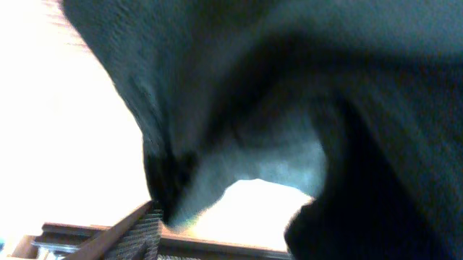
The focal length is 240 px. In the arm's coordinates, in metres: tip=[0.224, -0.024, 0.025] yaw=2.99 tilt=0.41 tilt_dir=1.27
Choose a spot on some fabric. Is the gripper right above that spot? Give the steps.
Fabric: at (293, 93)
Where the gripper would land: (233, 172)
Gap right in the picture ~ 0.020 m
Gap up in the picture ~ 0.042 m
Picture right, in the arm's axes = (cos(yaw), sin(yaw)) = (cos(2.99), sin(2.99)) = (-0.989, 0.151)
Picture up, in the arm's axes = (-sin(yaw), cos(yaw)) = (-0.151, -0.989)
Move = gap right * picture right + gap up * picture up = 0.020 * (-0.989, 0.151) + 0.042 * (-0.151, -0.989) = (-0.026, -0.039) m
Goal = tip + move = (0.224, -0.024) + (-0.026, -0.039) = (0.198, -0.063) m
Length of the move = sqrt((-0.026)**2 + (-0.039)**2) = 0.047 m
Lined up (within 0.02 m)? 0.047 >= 0.02, so no
